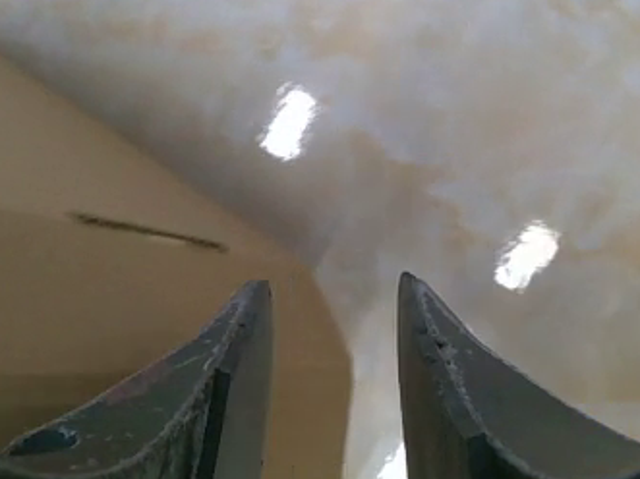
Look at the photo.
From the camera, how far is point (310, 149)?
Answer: It's about 0.247m away.
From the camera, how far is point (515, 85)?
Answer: It's about 0.221m away.
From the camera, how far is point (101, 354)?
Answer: It's about 0.146m away.
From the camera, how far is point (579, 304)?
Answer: It's about 0.211m away.
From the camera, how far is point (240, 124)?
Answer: It's about 0.259m away.
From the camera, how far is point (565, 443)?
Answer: It's about 0.075m away.
